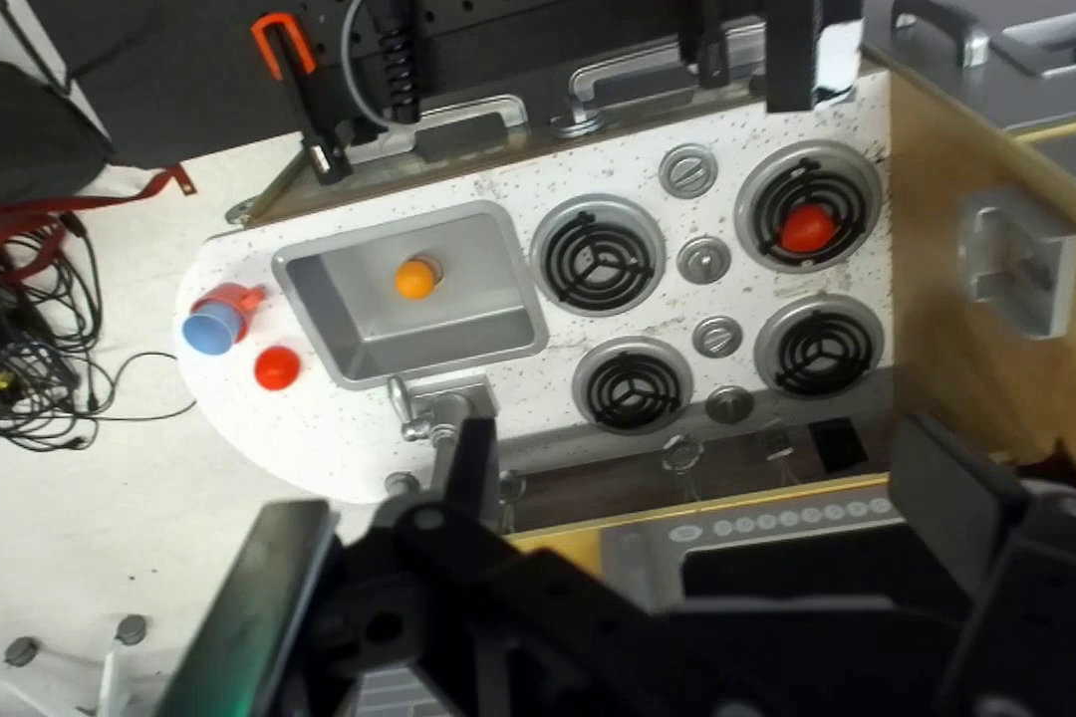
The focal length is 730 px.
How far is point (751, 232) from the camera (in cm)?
69.3
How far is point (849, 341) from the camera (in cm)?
76.0
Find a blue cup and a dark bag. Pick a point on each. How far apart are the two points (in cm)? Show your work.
Blue cup: at (212, 325), depth ≈ 69.8 cm
Dark bag: at (22, 147), depth ≈ 106.9 cm
Gap in the image plane ≈ 53.7 cm
Depth gap = 106.9 - 69.8 = 37.1 cm
Straight-line distance = √(gap in the image plane² + depth gap²) = √(53.7² + 37.1²) = 65.3 cm
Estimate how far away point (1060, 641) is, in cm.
8.1
